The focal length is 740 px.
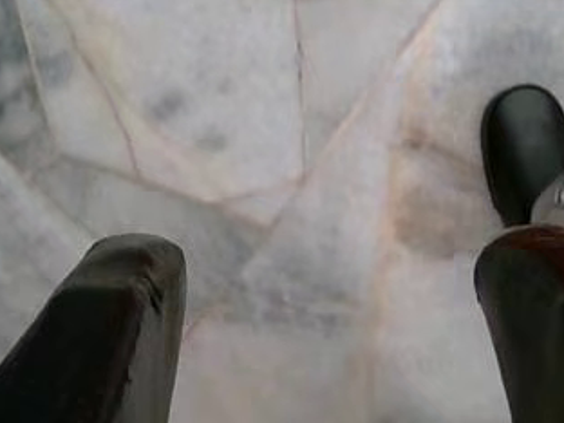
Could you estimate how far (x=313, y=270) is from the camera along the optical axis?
0.645m

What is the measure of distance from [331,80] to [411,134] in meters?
0.080

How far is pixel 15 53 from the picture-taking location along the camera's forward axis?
0.637 m

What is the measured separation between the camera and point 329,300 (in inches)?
25.55

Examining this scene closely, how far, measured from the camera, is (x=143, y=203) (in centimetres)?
66.0

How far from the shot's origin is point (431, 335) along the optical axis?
0.640 meters

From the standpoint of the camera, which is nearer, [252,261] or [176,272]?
[176,272]

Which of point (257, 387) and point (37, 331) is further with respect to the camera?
point (257, 387)

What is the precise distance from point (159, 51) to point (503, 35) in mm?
282

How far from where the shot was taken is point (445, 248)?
0.623 meters

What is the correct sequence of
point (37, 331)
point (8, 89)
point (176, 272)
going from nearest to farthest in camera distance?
1. point (37, 331)
2. point (176, 272)
3. point (8, 89)

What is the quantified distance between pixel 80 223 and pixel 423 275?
31.3 centimetres

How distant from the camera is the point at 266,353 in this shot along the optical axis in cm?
67.0

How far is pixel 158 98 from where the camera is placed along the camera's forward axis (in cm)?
62.8

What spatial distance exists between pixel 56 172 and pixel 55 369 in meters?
0.629

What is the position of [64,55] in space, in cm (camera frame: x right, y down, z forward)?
(-18.8, -13.5, 63.1)

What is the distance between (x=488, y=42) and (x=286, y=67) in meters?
0.165

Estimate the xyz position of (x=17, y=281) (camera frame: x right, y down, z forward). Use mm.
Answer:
(-252, 66, 695)

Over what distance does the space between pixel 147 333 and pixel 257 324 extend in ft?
1.959

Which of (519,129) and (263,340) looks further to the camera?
(263,340)

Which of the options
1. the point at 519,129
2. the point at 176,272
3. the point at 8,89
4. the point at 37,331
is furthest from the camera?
the point at 8,89

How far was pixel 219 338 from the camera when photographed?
26.52 inches

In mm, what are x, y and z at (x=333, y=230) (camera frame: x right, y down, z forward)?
(44, 16, 633)
